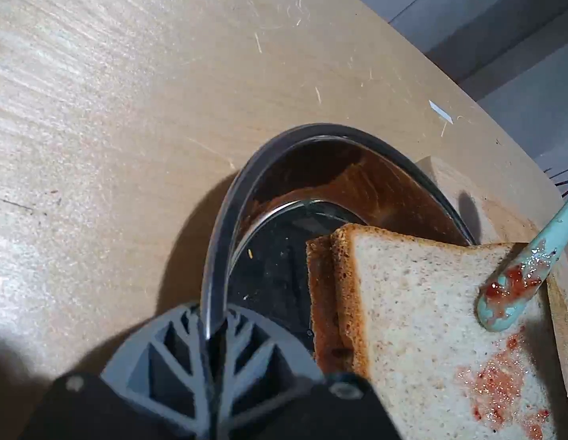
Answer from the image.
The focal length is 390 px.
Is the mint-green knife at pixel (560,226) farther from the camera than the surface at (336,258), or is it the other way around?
the mint-green knife at pixel (560,226)

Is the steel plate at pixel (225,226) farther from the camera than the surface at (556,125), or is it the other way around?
the surface at (556,125)

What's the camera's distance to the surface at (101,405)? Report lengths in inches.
~2.6 inches

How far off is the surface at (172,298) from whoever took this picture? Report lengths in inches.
~5.3 inches

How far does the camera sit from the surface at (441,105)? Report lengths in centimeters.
~43.0 centimeters

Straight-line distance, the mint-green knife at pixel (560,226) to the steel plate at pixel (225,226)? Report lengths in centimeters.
~18.9 centimeters

